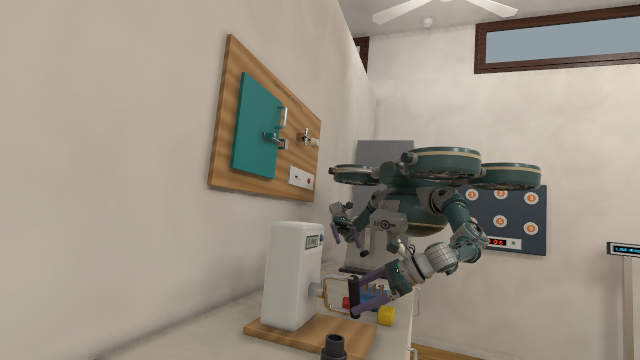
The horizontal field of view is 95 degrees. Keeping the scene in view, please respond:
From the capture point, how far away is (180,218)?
28.98 inches

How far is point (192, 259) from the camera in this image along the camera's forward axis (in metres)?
0.782

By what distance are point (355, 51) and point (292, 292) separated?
81.63 inches

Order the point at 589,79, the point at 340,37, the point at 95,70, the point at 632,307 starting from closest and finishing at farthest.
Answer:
the point at 95,70 < the point at 340,37 < the point at 632,307 < the point at 589,79

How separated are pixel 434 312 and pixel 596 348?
123.3 cm

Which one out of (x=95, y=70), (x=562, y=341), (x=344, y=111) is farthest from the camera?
(x=562, y=341)

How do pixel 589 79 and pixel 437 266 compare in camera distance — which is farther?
pixel 589 79

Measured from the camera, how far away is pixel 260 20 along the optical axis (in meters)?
1.028

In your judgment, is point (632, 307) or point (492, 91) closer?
point (632, 307)

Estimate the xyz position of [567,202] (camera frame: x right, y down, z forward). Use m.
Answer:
(2.178, 0.198, 2.576)

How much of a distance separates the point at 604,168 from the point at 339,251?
241.8 cm

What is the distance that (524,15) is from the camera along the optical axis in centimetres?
285.1

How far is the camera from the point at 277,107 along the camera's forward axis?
109.4 cm

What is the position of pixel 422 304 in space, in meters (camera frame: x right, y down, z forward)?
(0.999, 1.214, 2.854)

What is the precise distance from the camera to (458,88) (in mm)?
3007

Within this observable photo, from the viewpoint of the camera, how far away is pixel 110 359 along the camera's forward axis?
558 mm

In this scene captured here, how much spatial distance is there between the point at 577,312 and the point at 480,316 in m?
0.739

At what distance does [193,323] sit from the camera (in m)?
0.756

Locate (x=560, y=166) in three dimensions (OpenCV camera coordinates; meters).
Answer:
(2.159, -0.121, 2.628)

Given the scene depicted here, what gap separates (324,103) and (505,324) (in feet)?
8.356

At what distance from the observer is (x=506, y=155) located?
2.782m

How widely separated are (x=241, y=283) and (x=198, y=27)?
78.9 cm

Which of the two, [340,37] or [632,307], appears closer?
[340,37]
